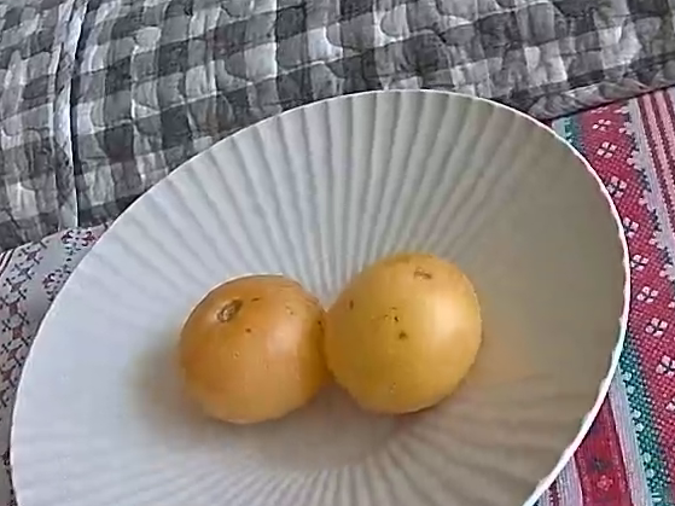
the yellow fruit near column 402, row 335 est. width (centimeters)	5.0
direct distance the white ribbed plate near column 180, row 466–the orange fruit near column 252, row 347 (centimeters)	5.1
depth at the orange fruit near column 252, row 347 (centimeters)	27.6
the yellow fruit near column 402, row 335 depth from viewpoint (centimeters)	25.5
